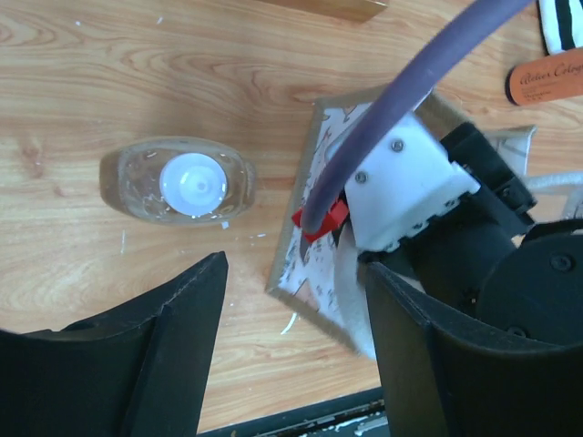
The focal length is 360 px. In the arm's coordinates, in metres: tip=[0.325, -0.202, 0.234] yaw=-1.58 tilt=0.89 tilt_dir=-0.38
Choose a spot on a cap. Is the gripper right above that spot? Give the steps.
Cap: pixel (193, 179)
Going straight down, the gripper lands at: (207, 224)
Gap right in the image ~ -0.037 m
Gap up in the image ~ 0.036 m
Image right, in the arm's axes = (cos(yaw), sin(yaw)) = (cos(-1.58), sin(-1.58)) = (-0.009, -1.000)
Image up, in the arm's axes = (-sin(yaw), cos(yaw)) = (1.000, -0.009)
Move = gap right * image right + gap up * image up = -0.037 * (-0.009, -1.000) + 0.036 * (1.000, -0.009) = (0.036, 0.037) m
New position = tip + move = (0.325, -0.202) + (0.036, 0.037) = (0.361, -0.165) m
Length of the move = sqrt(0.036**2 + 0.037**2) = 0.052 m
Lined up (within 0.02 m)? 0.052 >= 0.02, so no
